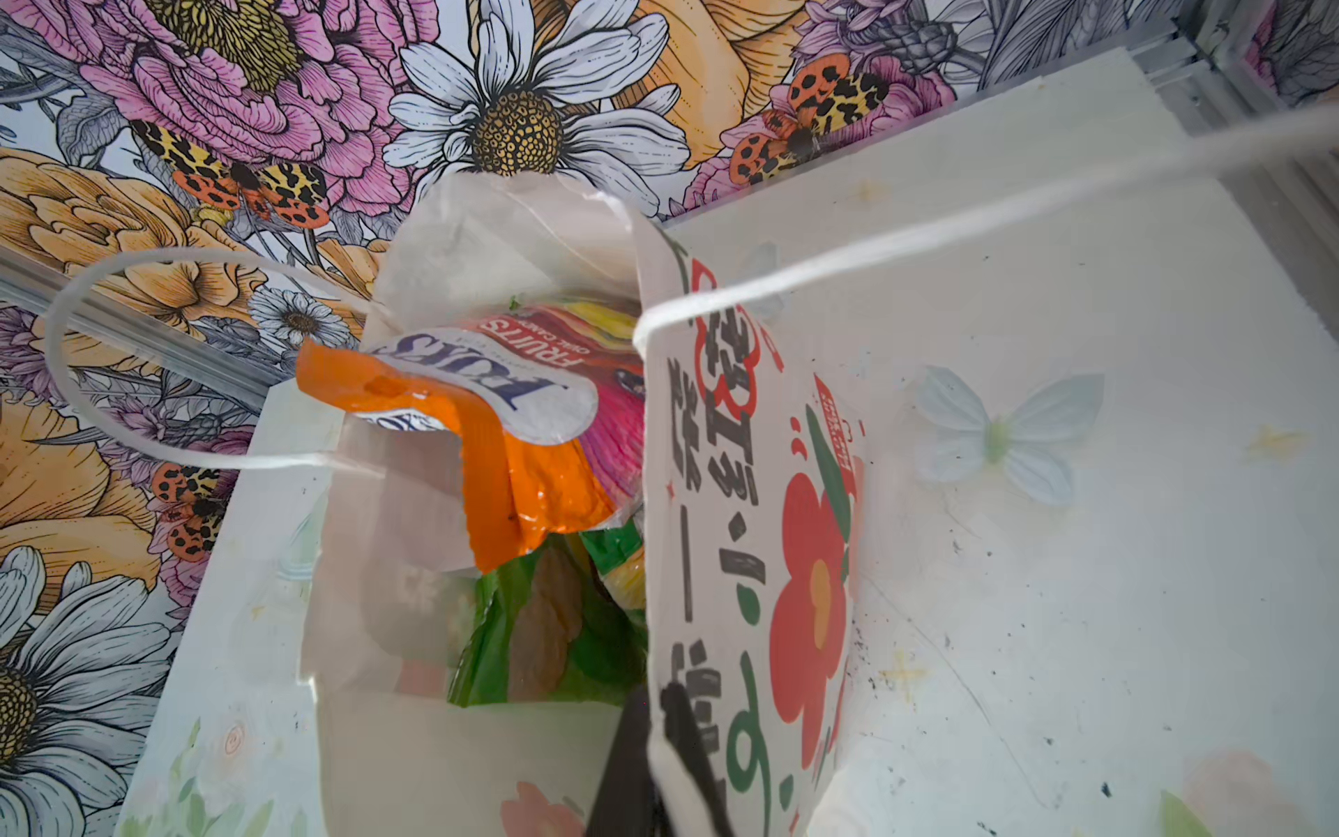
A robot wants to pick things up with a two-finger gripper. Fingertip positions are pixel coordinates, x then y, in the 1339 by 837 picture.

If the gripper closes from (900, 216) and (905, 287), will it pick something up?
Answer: No

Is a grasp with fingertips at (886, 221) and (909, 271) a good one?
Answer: No

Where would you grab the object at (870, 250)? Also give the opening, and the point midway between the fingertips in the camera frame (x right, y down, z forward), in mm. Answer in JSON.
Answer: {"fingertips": [[833, 243], [842, 287]], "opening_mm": 46, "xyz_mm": [156, -143, 404]}

